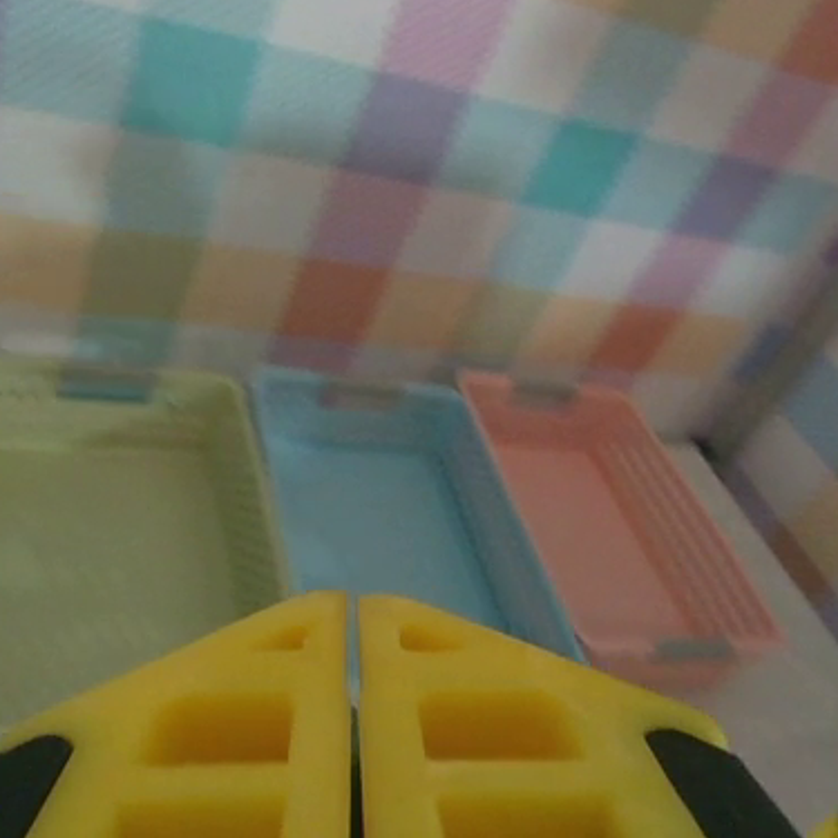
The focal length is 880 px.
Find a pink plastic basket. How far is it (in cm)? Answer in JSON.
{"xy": [655, 588], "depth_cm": 81.5}
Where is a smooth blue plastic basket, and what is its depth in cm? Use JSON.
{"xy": [392, 503], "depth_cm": 78.3}
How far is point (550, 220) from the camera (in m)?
0.799
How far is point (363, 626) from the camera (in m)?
0.081
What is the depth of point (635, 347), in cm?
94.6
